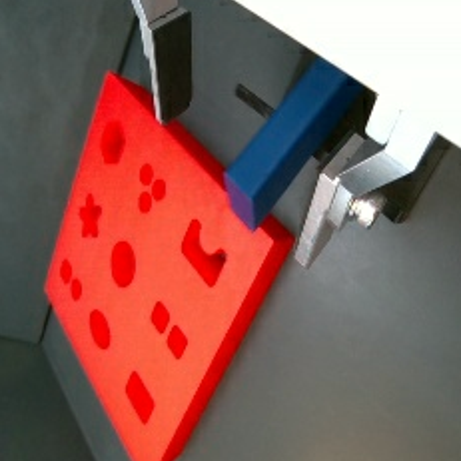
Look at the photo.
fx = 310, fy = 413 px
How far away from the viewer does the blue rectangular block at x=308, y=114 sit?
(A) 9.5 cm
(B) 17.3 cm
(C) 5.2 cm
B
